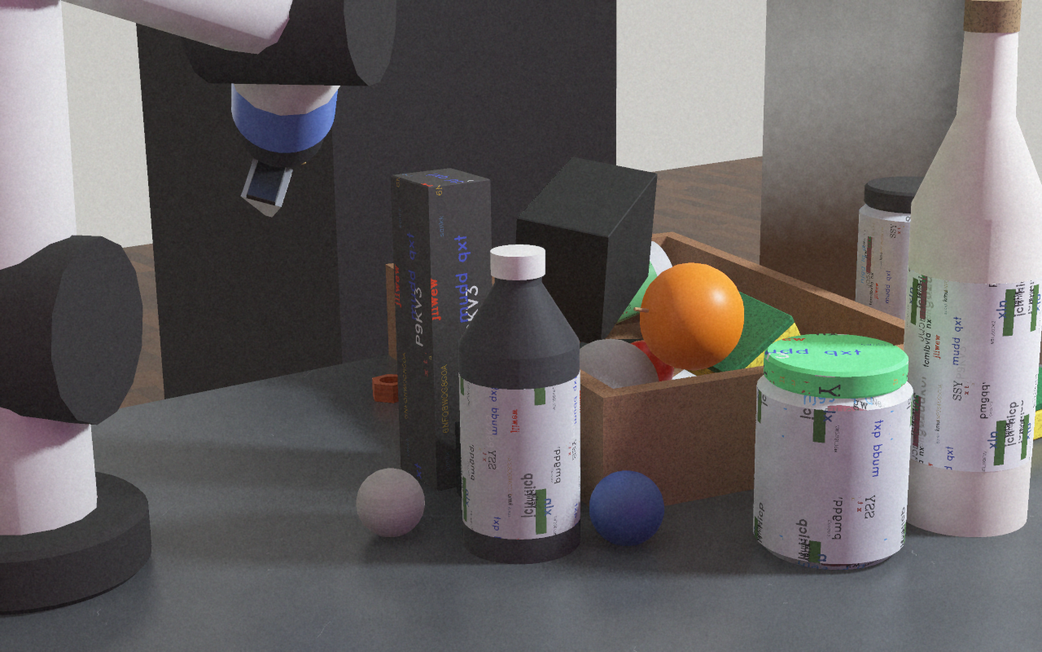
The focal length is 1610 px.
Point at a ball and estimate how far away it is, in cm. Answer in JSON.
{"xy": [390, 502], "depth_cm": 91.6}
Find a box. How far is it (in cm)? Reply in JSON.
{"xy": [435, 307], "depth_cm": 97.5}
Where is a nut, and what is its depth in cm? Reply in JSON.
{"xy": [385, 388], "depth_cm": 117.5}
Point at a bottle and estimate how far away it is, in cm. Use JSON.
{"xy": [976, 299], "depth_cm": 88.9}
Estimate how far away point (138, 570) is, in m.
0.886
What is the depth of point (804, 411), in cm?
86.1
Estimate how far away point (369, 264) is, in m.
2.213
